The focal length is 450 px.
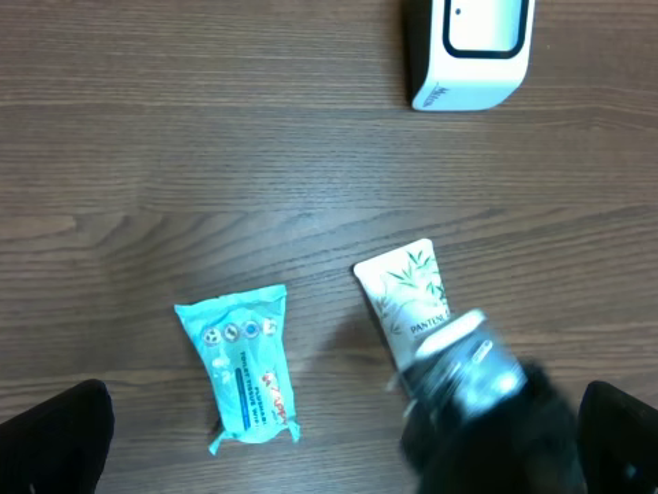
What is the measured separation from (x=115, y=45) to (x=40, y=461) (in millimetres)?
372

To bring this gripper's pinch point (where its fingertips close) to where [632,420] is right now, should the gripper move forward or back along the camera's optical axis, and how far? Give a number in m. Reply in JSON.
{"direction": "back", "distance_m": 0.023}

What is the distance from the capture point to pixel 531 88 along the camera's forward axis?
43.4 centimetres

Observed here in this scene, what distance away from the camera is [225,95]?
0.378 meters

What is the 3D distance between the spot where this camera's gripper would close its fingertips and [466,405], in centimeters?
16.3

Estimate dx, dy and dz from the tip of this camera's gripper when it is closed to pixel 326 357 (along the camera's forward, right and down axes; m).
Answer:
(0.290, -0.003, 0.061)

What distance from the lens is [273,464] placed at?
373 millimetres

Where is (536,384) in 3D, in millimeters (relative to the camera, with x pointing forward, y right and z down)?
(240, 114, 76)

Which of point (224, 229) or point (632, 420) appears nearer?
point (632, 420)

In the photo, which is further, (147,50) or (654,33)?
(654,33)

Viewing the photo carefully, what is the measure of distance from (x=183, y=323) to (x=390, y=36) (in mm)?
311

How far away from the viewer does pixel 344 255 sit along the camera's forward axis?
392mm

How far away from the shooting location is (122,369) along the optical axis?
35.4 centimetres

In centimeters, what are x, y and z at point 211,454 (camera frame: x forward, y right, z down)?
(36.4, -9.6, 17.0)

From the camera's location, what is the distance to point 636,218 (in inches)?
17.79

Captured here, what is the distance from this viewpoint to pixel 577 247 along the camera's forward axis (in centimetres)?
43.7

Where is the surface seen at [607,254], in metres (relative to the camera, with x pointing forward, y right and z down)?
(0.444, 0.284, 0.008)

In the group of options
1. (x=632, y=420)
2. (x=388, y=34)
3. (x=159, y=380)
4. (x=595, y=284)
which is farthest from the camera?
(x=595, y=284)

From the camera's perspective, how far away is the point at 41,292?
0.346 m

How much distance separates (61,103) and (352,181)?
24.3 cm

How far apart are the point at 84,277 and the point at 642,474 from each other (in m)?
0.373

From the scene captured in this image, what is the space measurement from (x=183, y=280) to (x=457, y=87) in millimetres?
276

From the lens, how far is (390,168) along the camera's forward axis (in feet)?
1.321

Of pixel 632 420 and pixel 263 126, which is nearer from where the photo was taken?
pixel 632 420

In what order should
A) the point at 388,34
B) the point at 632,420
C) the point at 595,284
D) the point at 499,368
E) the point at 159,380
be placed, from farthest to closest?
the point at 595,284
the point at 388,34
the point at 159,380
the point at 499,368
the point at 632,420

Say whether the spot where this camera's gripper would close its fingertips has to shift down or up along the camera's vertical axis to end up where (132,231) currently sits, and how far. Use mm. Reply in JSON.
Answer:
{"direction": "up", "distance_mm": 47}

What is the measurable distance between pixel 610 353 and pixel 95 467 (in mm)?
486
